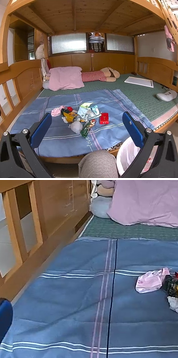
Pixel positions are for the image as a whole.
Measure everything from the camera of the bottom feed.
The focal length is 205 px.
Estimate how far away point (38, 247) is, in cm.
69.6
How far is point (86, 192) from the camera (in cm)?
121.8
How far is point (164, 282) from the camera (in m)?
0.579
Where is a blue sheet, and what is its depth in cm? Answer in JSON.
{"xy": [103, 294], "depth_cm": 60.4}
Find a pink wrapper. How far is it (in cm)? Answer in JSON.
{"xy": [150, 281], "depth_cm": 59.6}
